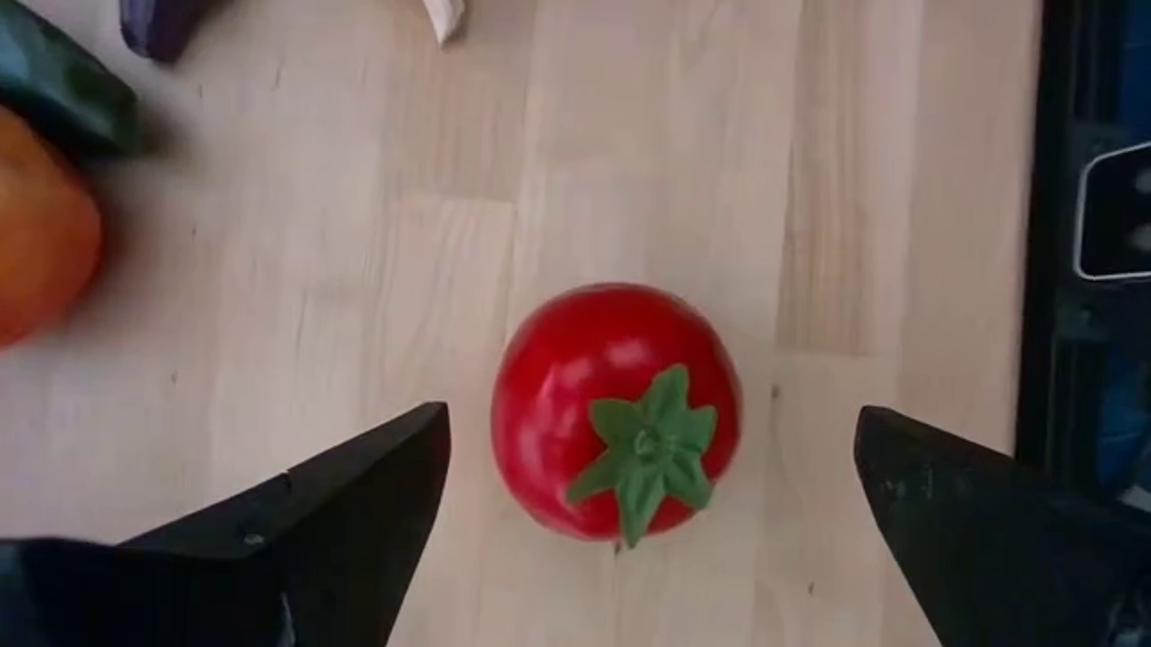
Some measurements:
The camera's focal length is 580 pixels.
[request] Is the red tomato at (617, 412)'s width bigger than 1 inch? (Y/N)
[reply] Y.
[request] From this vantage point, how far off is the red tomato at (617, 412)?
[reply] About 5.3 inches.
